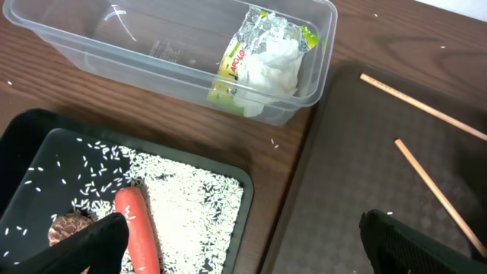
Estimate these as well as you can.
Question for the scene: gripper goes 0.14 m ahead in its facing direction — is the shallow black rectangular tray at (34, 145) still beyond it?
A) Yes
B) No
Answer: A
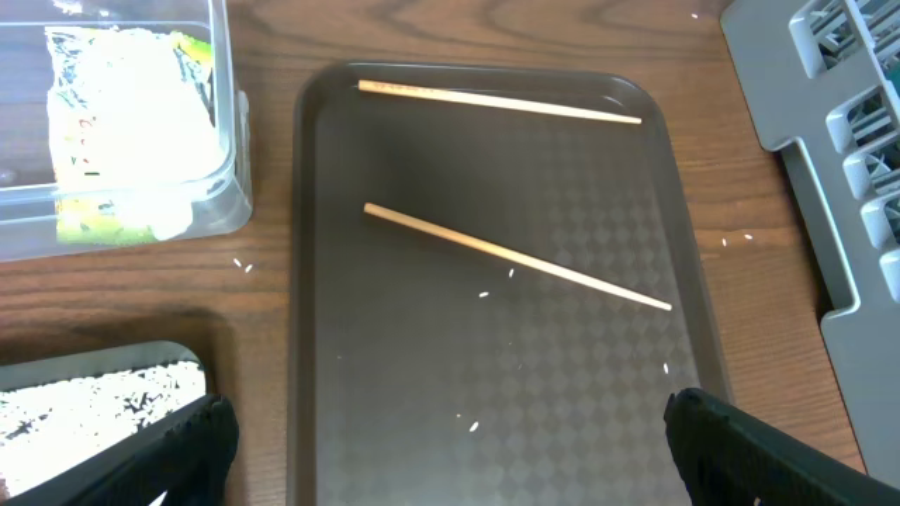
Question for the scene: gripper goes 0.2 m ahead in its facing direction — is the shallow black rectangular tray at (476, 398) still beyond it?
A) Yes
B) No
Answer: B
